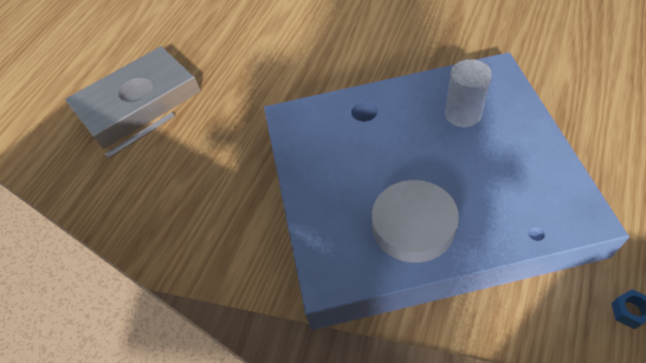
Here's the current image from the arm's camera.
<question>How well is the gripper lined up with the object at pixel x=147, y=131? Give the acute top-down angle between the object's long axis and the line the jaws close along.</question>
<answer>43°</answer>
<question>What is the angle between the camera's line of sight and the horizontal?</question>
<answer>52°</answer>
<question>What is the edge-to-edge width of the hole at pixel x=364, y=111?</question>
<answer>14 millimeters</answer>
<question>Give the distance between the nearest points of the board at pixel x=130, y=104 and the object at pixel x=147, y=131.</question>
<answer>5 millimeters</answer>
